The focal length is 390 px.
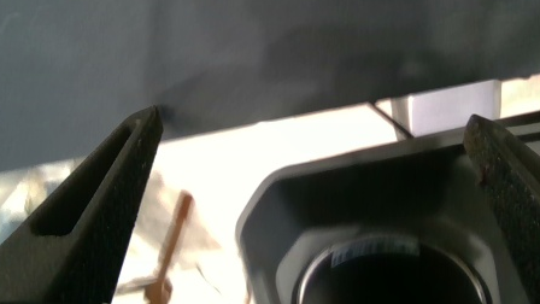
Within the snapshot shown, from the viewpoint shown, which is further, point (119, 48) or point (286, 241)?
point (286, 241)

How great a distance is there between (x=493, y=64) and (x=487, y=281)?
0.475 feet

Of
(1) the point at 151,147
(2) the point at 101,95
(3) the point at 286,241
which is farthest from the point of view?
(3) the point at 286,241

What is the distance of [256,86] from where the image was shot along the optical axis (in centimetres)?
13.9

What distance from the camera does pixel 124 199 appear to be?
97mm

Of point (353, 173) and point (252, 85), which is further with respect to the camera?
point (353, 173)

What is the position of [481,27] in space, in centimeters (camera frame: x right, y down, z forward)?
(6.9, -4.1, 12.4)

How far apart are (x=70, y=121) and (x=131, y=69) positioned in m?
0.034

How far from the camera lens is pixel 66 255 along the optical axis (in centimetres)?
7.3

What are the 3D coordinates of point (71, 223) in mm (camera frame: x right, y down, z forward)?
(-42, 15, 85)

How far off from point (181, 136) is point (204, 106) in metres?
0.016

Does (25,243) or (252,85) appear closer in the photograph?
(25,243)

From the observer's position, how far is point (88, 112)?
0.485ft

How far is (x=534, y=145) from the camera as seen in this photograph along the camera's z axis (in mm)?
185

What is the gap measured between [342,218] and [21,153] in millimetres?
156

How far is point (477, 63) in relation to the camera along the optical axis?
13.0cm

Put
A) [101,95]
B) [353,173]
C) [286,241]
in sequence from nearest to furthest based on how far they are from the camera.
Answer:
[101,95] → [353,173] → [286,241]

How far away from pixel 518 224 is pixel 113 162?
101 mm

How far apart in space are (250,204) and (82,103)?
10.6 centimetres

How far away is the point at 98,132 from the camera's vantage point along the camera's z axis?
151mm

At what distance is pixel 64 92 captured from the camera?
0.145 m

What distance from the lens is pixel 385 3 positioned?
0.122 meters

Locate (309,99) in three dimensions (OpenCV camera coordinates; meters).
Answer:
(0.014, -0.019, 0.140)
